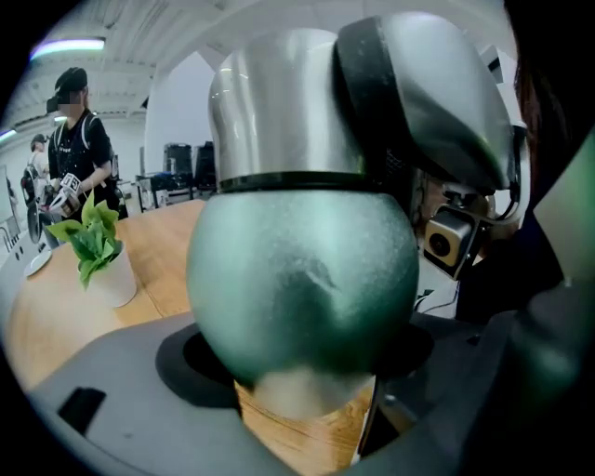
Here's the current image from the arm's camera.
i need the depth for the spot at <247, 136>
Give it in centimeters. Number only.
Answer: 4.4
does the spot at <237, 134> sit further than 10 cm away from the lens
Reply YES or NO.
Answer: NO
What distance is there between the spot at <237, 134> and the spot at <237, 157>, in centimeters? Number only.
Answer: 1.0
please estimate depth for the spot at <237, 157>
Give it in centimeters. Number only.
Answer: 4.7
